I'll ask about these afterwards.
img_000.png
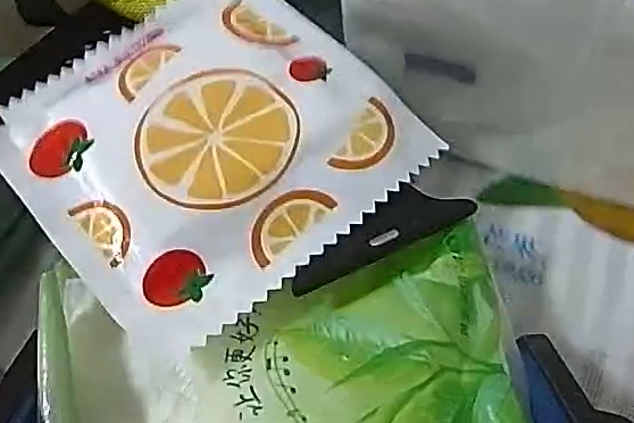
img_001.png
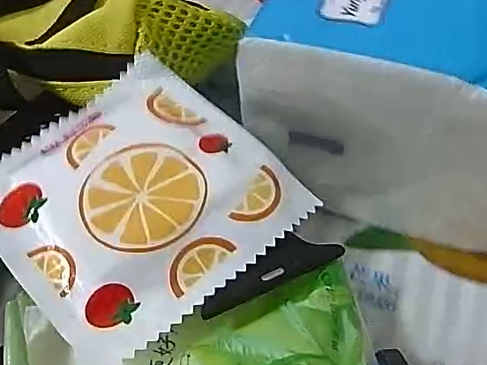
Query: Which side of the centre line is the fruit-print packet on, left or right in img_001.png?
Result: left
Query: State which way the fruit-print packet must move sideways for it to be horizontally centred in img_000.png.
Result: right
